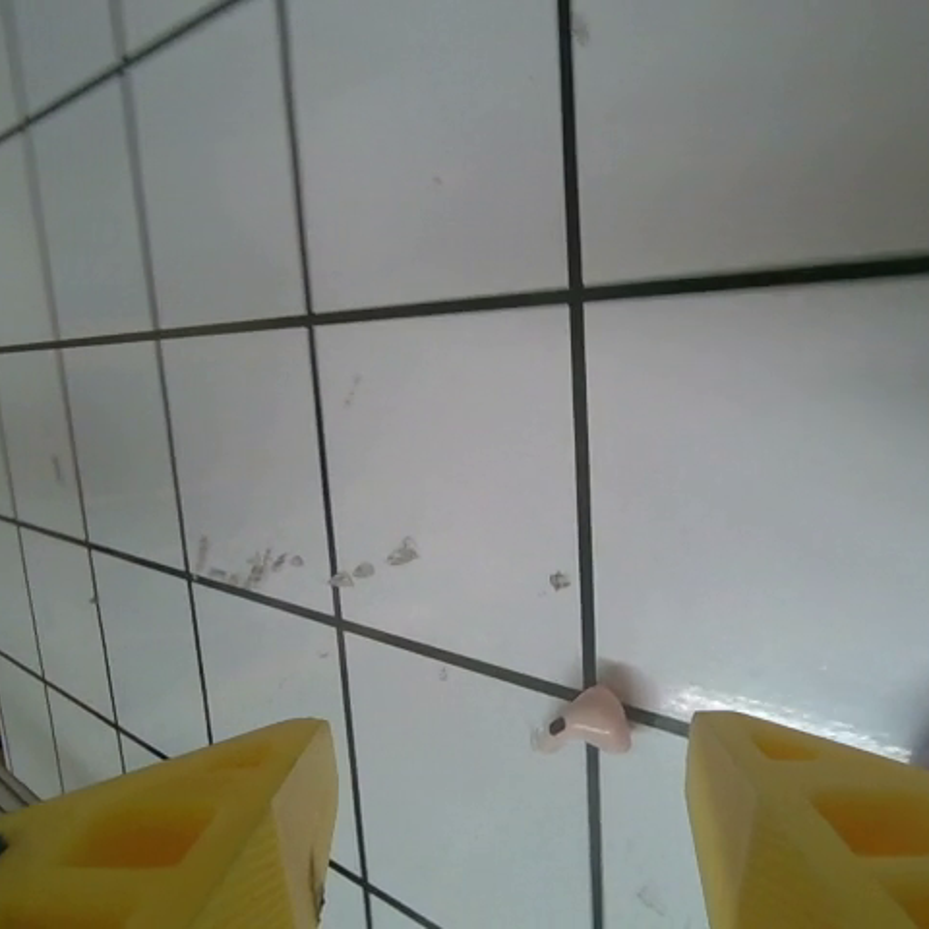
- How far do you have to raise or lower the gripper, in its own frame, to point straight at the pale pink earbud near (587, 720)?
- You'd move 6.1 centimetres down.
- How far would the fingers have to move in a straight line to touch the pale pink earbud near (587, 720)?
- That's about 9.4 centimetres.
